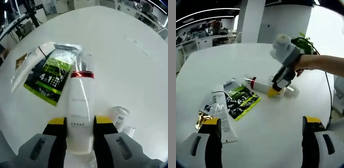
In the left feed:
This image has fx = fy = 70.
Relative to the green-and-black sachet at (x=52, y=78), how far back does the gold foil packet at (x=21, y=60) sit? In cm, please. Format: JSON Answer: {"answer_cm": 3.2}
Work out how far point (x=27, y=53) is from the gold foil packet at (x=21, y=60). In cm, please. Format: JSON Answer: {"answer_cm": 3.1}
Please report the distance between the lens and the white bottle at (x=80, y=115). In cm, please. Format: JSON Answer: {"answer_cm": 9.1}
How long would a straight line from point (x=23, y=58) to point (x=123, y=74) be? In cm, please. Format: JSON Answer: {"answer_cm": 31.2}
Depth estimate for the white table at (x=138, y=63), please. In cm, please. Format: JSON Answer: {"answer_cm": 16.2}
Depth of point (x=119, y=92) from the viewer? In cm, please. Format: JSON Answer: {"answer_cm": 13.8}
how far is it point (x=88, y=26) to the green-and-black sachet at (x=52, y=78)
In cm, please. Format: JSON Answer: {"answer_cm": 24.4}
